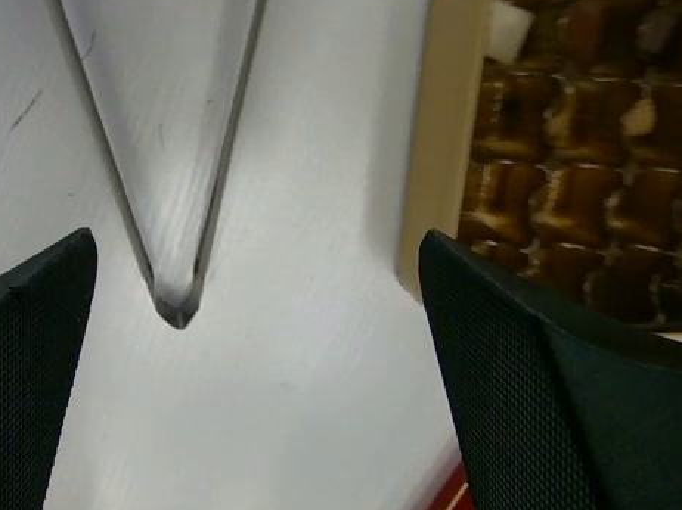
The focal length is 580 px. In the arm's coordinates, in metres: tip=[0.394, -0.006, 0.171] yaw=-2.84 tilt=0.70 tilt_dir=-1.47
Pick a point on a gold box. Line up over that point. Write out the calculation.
Gold box: at (445, 127)
Where the gripper would land: (209, 152)
Error right in the picture: about 0.109 m
Error up in the picture: about 0.016 m
Picture right, in the arm's axes = (cos(yaw), sin(yaw)) = (cos(-2.84), sin(-2.84)) = (-0.955, -0.297)
Picture up, in the arm's axes = (-sin(yaw), cos(yaw)) = (0.297, -0.955)
Move = error right * picture right + error up * picture up = 0.109 * (-0.955, -0.297) + 0.016 * (0.297, -0.955) = (-0.099, -0.048) m
Target = tip + move = (0.394, -0.006) + (-0.099, -0.048) = (0.295, -0.054) m
Distance to move = sqrt((-0.099)^2 + (-0.048)^2) = 0.110 m
Lined up before the move (within 0.02 m)? 0.110 >= 0.02, so no
